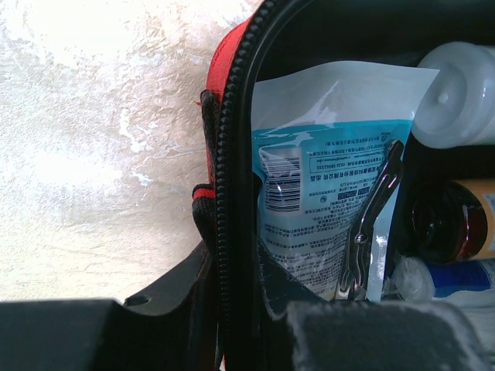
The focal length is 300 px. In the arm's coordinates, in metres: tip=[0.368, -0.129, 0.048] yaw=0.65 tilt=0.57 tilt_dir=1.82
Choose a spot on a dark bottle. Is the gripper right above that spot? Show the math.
Dark bottle: pixel (452, 214)
Going straight down, the gripper lands at: (224, 212)
Gap right in the picture ~ 0.103 m
Gap up in the picture ~ 0.012 m
Picture right, in the arm's axes = (cos(yaw), sin(yaw)) = (cos(0.65), sin(0.65)) = (0.796, 0.605)
Picture up, in the arm's axes = (-sin(yaw), cos(yaw)) = (-0.605, 0.796)
Move = gap right * picture right + gap up * picture up = 0.103 * (0.796, 0.605) + 0.012 * (-0.605, 0.796) = (0.075, 0.072) m
Target = tip + move = (0.368, -0.129) + (0.075, 0.072) = (0.443, -0.057) m
Length of the move = sqrt(0.075**2 + 0.072**2) = 0.104 m
Lined up (within 0.02 m)? 0.104 >= 0.02, so no
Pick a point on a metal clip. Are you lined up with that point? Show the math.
Metal clip: pixel (353, 281)
Going straight down, the gripper lands at: (224, 212)
Gap right in the picture ~ 0.061 m
Gap up in the picture ~ -0.029 m
Picture right, in the arm's axes = (cos(yaw), sin(yaw)) = (cos(0.65), sin(0.65)) = (0.796, 0.605)
Picture up, in the arm's axes = (-sin(yaw), cos(yaw)) = (-0.605, 0.796)
Move = gap right * picture right + gap up * picture up = 0.061 * (0.796, 0.605) + (-0.029) * (-0.605, 0.796) = (0.066, 0.014) m
Target = tip + move = (0.368, -0.129) + (0.066, 0.014) = (0.434, -0.115) m
Length of the move = sqrt(0.066**2 + 0.014**2) = 0.067 m
Lined up (within 0.02 m)? 0.067 >= 0.02, so no
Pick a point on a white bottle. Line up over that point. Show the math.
White bottle: pixel (456, 111)
Going straight down, the gripper lands at: (224, 212)
Gap right in the picture ~ 0.097 m
Gap up in the picture ~ 0.061 m
Picture right, in the arm's axes = (cos(yaw), sin(yaw)) = (cos(0.65), sin(0.65)) = (0.796, 0.605)
Picture up, in the arm's axes = (-sin(yaw), cos(yaw)) = (-0.605, 0.796)
Move = gap right * picture right + gap up * picture up = 0.097 * (0.796, 0.605) + 0.061 * (-0.605, 0.796) = (0.040, 0.107) m
Target = tip + move = (0.368, -0.129) + (0.040, 0.107) = (0.408, -0.022) m
Length of the move = sqrt(0.040**2 + 0.107**2) = 0.114 m
Lined up before the move (within 0.02 m)? 0.114 >= 0.02, so no
